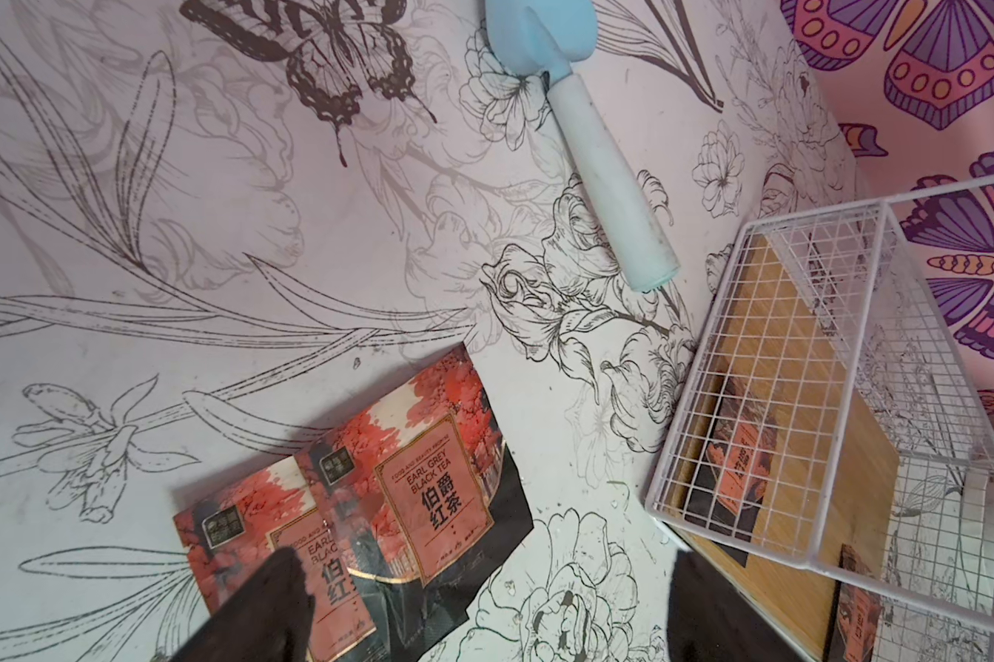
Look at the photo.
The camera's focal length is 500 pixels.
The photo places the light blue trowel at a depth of 9.2 in.
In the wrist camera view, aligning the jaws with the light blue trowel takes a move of 0.9 in right and 3.5 in up.
